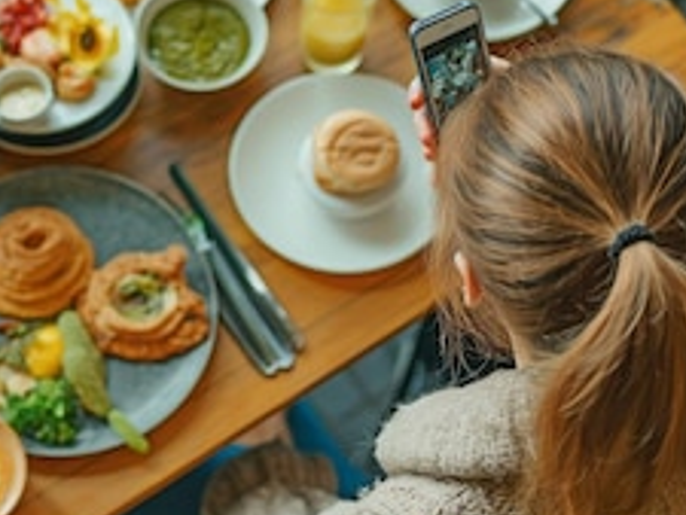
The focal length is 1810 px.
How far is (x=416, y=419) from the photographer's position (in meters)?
1.87

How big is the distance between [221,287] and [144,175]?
18 centimetres

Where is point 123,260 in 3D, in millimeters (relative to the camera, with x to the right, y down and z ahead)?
(-272, 4, 2231)

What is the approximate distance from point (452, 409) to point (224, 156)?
65 cm

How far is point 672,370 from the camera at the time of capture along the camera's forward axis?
1584 millimetres

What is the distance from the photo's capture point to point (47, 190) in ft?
7.51

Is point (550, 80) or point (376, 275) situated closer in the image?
point (550, 80)

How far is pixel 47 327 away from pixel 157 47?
0.42 metres

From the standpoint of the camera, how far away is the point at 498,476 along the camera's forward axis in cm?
176

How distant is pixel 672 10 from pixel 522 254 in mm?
968

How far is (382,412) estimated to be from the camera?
2.96 meters

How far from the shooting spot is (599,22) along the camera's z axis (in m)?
2.48

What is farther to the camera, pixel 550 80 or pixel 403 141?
pixel 403 141

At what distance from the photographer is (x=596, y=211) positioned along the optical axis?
63.2 inches

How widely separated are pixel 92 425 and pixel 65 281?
182mm

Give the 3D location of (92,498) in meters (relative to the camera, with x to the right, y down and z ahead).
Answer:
(-0.29, 0.28, 2.13)

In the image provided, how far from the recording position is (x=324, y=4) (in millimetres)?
2367

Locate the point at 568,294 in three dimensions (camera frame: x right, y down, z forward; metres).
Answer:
(0.20, 0.03, 1.64)

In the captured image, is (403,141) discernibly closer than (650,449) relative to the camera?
No

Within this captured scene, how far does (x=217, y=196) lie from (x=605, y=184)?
2.64ft

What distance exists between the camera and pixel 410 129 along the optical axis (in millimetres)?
2377
